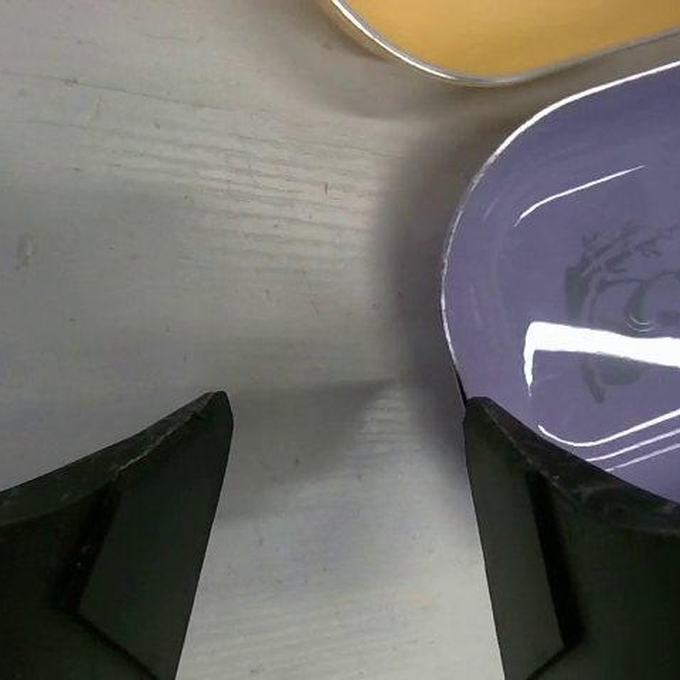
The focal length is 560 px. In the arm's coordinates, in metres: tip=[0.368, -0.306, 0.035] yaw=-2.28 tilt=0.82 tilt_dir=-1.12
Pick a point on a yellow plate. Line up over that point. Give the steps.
Yellow plate: at (462, 41)
Where the gripper would land: (328, 396)
Offset right in the image ≈ 0.036 m
Offset up in the image ≈ 0.098 m
Image right, in the arm's axes = (cos(yaw), sin(yaw)) = (cos(-2.28), sin(-2.28)) = (-0.651, -0.759)
Image up, in the arm's axes = (-sin(yaw), cos(yaw)) = (0.759, -0.651)
Move = offset right × image right + offset up × image up = 0.036 × (-0.651, -0.759) + 0.098 × (0.759, -0.651) = (0.051, -0.091) m
Goal = tip + move = (0.368, -0.306) + (0.051, -0.091) = (0.419, -0.397) m
Length of the move = √(0.051² + (-0.091)²) = 0.104 m
Already lined up (within 0.02 m)? 0.104 ≥ 0.02, so no
